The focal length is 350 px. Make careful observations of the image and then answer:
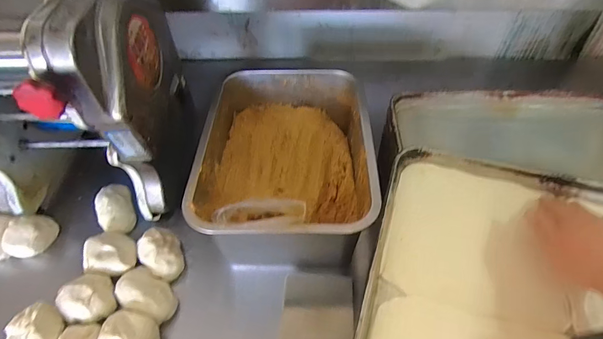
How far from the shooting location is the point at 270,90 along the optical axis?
701mm

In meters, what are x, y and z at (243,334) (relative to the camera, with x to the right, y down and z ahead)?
(-0.082, 0.236, 0.503)

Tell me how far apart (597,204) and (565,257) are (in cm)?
15.9

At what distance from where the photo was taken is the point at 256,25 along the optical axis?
91.7 centimetres

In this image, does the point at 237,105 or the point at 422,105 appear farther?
the point at 237,105

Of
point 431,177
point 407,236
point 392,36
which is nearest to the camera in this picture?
point 407,236

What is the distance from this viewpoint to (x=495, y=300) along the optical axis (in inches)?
14.18

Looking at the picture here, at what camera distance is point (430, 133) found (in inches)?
23.74

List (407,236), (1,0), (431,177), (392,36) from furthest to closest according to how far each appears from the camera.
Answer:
(392,36) > (1,0) > (431,177) > (407,236)

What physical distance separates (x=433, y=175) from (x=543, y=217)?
5.18 inches

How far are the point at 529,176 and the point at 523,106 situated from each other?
8.21 inches

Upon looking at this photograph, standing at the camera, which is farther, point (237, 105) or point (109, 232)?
point (237, 105)

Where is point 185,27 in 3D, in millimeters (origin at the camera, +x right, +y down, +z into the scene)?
(-296, -362, 896)

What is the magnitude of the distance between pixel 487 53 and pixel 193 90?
0.824 m

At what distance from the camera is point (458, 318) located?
0.345 m

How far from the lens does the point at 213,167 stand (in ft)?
1.819

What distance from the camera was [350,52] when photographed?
0.968 meters

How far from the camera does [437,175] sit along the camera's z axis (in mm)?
465

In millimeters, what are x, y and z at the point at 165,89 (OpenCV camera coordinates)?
(-214, -126, 552)

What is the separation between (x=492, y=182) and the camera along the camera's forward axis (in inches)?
17.83

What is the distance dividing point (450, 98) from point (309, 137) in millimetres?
256

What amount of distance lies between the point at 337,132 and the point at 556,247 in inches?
16.41

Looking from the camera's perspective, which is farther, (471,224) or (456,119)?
(456,119)
